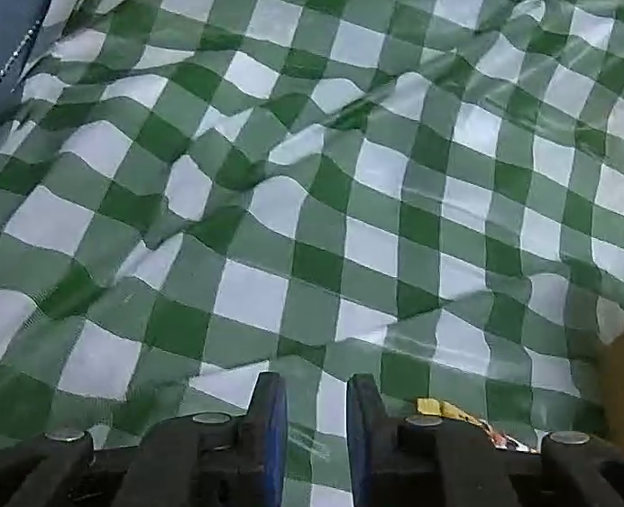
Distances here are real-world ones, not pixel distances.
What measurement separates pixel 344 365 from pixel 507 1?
305mm

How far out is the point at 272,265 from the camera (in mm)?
337

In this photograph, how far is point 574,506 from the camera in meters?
0.078

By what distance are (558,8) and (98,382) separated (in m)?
0.407

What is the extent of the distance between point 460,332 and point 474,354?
1.5cm

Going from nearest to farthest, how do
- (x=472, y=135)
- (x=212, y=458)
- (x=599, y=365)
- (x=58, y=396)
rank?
(x=212, y=458) → (x=58, y=396) → (x=599, y=365) → (x=472, y=135)

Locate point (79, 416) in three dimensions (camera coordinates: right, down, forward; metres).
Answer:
(-0.090, 0.064, 0.247)

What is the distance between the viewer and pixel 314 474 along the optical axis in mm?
274

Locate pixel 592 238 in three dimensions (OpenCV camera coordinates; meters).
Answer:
(0.200, -0.009, 0.451)

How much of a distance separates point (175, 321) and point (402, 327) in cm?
11.7

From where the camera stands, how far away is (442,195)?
1.375 ft

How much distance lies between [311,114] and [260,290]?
127mm

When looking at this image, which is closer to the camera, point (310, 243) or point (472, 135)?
point (310, 243)

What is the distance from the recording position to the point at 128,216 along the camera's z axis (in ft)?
1.002

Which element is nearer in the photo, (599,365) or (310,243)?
(310,243)

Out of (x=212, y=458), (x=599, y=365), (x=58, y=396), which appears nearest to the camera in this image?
(x=212, y=458)

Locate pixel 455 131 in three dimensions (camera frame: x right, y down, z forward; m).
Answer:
(0.096, -0.081, 0.436)

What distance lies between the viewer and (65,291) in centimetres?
26.5

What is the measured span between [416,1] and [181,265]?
271mm

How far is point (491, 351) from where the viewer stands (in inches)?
14.03

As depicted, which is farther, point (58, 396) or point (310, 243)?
point (310, 243)

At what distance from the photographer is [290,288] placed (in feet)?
1.094

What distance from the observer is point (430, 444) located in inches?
3.87
